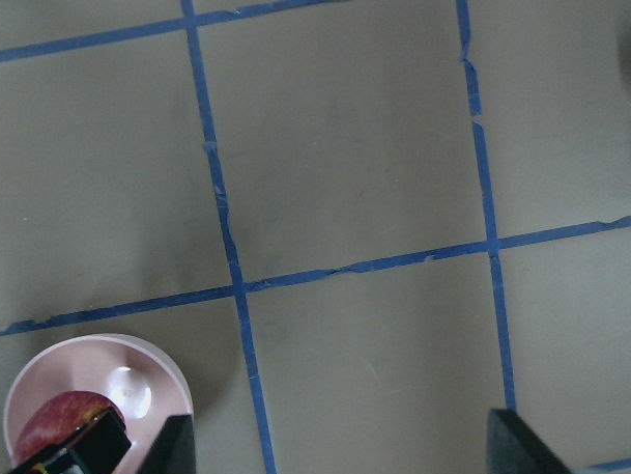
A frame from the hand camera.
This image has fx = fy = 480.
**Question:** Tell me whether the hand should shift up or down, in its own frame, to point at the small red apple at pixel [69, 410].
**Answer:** Down

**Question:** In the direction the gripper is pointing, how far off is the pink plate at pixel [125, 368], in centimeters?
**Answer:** 27.5 cm

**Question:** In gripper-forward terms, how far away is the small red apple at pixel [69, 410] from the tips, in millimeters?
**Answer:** 198 mm

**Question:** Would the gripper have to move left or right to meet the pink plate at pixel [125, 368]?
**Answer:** Left

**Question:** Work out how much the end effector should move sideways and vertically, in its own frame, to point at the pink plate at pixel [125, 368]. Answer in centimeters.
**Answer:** Left by 17.5 cm; down by 7.8 cm

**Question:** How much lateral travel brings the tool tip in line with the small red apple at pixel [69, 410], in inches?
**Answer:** Left by 7.4 in

